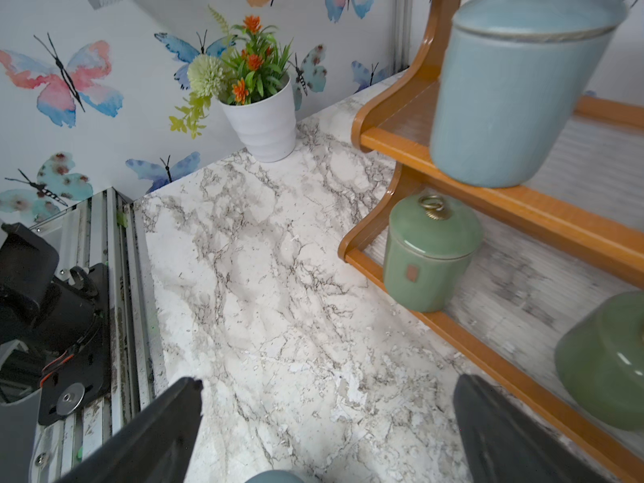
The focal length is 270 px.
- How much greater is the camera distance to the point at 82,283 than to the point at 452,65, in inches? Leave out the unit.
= 8.6
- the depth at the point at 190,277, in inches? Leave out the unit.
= 15.1
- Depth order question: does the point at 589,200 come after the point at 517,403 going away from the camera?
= No.
